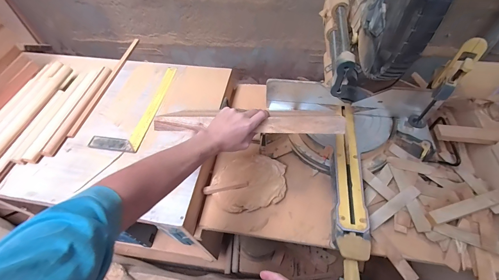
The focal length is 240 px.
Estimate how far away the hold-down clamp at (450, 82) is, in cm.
63.8
